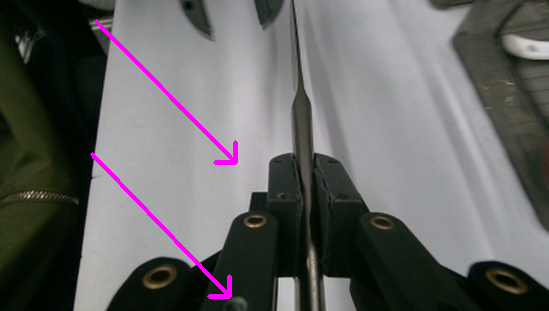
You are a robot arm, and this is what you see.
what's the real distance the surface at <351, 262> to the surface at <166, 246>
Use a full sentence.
The distance separating the surface at <351, 262> and the surface at <166, 246> is roughly 12.7 cm.
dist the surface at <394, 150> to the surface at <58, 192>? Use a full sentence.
The surface at <58, 192> lies at a distance from the surface at <394, 150> of about 25.3 cm.
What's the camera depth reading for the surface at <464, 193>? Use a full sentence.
From the lens, the surface at <464, 193> is about 16.7 cm away.
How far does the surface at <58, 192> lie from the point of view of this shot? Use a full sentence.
The distance from the camera to the surface at <58, 192> is 22.1 cm.
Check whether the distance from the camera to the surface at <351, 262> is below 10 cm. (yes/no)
Yes.
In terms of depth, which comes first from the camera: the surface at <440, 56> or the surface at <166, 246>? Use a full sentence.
For the surface at <440, 56> versus the surface at <166, 246>, closer to the camera is the surface at <166, 246>.
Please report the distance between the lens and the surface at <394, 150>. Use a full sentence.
From where the picture was taken, the surface at <394, 150> is about 18.0 cm away.
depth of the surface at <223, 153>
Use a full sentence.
Along the camera's viewing axis, the surface at <223, 153> is 18.7 cm out.
